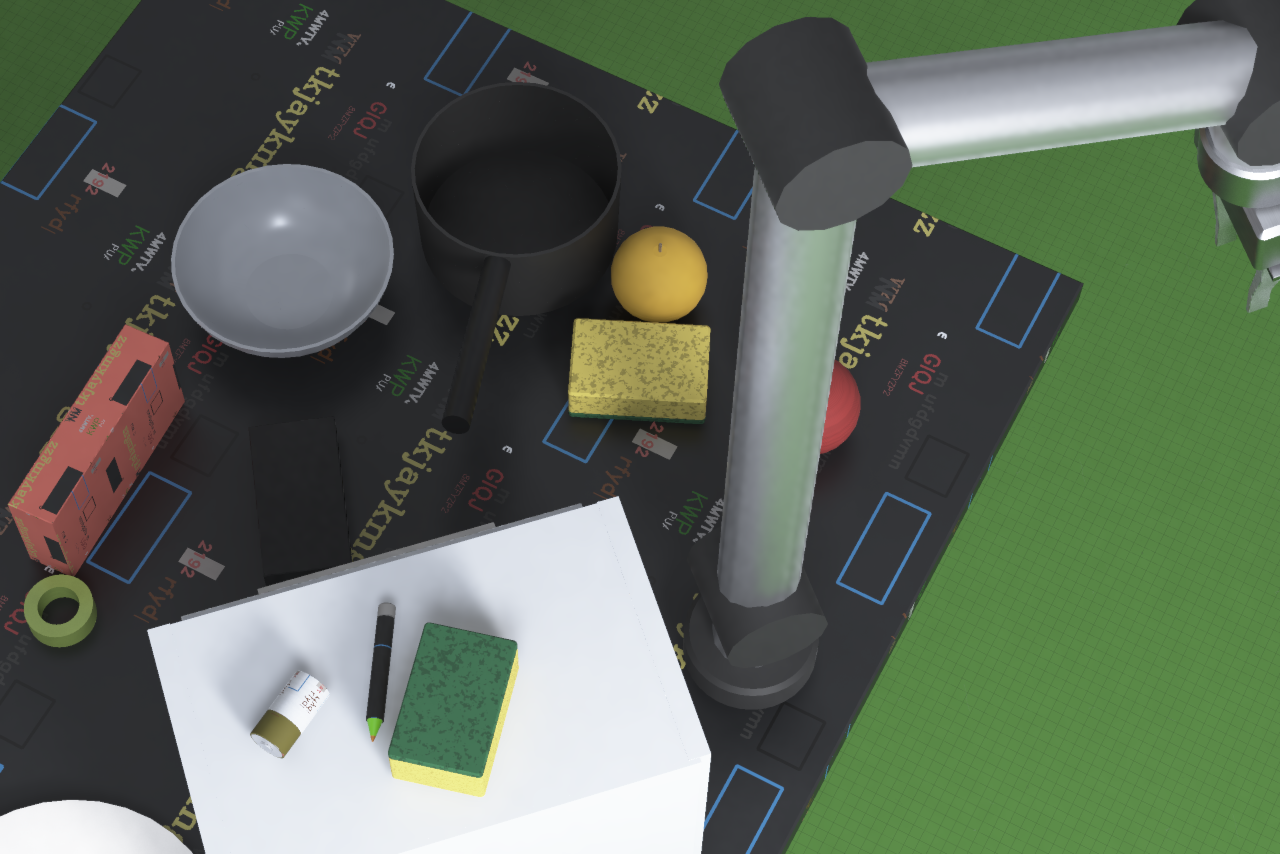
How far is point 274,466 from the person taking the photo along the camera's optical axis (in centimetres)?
212.9

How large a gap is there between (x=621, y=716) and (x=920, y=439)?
0.548 meters

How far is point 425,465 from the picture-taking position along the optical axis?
2160mm

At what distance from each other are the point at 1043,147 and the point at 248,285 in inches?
35.78

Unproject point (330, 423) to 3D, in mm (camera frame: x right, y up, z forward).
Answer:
(-246, 3, 2148)

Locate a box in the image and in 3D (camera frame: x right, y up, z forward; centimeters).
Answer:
(97, 451), at (-41.2, -1.9, 205.4)

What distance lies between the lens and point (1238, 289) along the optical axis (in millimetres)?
3362

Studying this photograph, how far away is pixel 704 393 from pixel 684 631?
0.205 meters

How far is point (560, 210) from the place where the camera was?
2.272 metres

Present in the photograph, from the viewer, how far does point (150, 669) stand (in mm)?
2073

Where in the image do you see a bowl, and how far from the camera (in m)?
(282,260), 2.244 m

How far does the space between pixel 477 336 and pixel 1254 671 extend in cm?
137.0

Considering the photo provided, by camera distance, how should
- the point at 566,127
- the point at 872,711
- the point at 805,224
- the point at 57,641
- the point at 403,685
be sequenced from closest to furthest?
1. the point at 805,224
2. the point at 403,685
3. the point at 57,641
4. the point at 566,127
5. the point at 872,711

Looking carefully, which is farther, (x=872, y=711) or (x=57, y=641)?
(x=872, y=711)

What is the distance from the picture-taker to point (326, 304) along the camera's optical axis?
222.5cm

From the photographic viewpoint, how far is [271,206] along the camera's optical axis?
224.4 cm

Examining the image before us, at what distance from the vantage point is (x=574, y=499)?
7.045 feet

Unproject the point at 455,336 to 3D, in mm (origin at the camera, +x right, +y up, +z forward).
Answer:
(-151, 74, 2217)

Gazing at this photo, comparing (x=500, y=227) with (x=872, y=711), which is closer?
(x=500, y=227)
